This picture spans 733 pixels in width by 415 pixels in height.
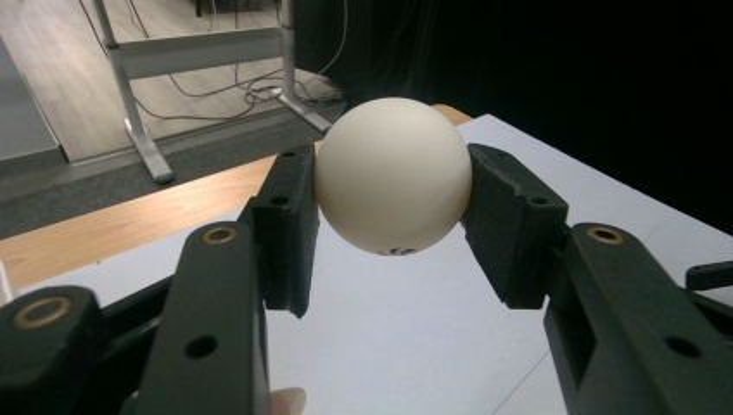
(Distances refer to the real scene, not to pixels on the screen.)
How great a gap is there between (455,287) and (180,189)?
0.340 m

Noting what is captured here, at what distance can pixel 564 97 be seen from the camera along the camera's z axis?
123.4 cm

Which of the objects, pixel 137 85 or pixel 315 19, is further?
pixel 137 85

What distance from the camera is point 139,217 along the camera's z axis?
1.343ft

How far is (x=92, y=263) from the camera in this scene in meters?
0.330

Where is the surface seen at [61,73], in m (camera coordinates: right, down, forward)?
(-1.791, -0.787, 2.186)

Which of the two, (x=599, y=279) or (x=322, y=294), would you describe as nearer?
(x=599, y=279)

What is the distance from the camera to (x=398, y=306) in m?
0.330

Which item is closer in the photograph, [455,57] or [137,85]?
[455,57]

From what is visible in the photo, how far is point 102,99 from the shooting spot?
6.554 feet

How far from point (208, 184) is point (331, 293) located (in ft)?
0.782

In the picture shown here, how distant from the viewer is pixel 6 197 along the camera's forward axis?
4.417 ft

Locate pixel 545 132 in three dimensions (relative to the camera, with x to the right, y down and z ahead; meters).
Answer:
(0.638, -0.267, 1.328)

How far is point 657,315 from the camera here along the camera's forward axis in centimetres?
5.6

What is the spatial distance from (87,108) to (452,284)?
2252 mm

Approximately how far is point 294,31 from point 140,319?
2268mm

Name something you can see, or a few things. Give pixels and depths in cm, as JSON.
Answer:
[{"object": "ball", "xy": [393, 178], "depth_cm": 9.7}]

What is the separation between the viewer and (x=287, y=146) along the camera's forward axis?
1.825 metres
